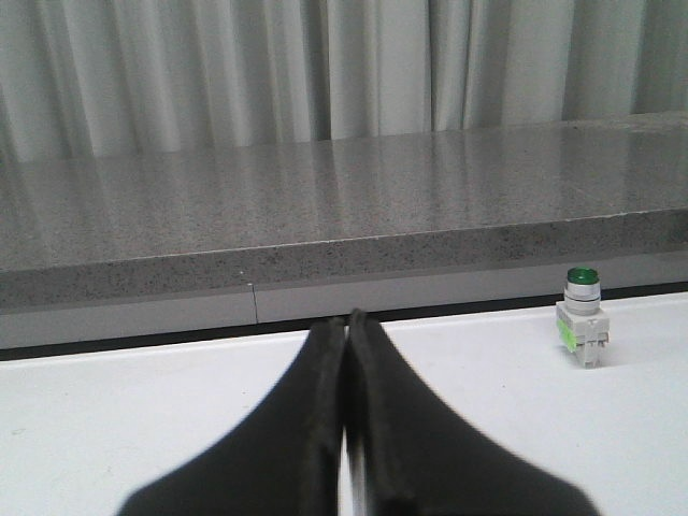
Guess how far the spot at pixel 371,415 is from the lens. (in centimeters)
7.7 cm
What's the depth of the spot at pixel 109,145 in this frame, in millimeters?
1093 mm
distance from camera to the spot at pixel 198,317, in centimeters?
53.8 cm
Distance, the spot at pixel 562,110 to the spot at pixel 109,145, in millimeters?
977 mm
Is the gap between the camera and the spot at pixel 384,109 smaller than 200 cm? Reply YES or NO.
YES
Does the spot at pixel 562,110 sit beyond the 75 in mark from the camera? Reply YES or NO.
NO
